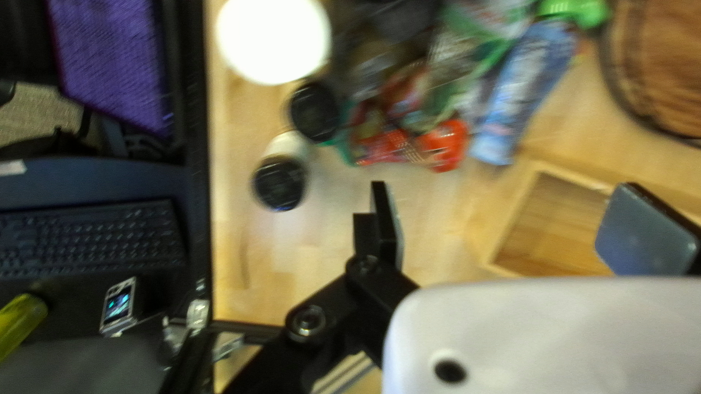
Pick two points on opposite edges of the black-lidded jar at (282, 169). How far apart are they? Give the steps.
True span: about 3.8 cm
Endpoints: (260, 165), (307, 175)
Span in pixels = sqrt((307 - 260)^2 + (175 - 165)^2) = 48 px
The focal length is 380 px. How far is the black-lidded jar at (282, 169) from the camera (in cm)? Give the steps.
Depth = focal length * true span / span in pixels = 380 * 3.8 / 48 = 30.1 cm
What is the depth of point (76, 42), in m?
0.414
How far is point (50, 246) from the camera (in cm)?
67.4
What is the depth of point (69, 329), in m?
0.791
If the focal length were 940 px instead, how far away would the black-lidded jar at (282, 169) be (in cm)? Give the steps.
Depth = focal length * true span / span in pixels = 940 * 3.8 / 48 = 74.4 cm
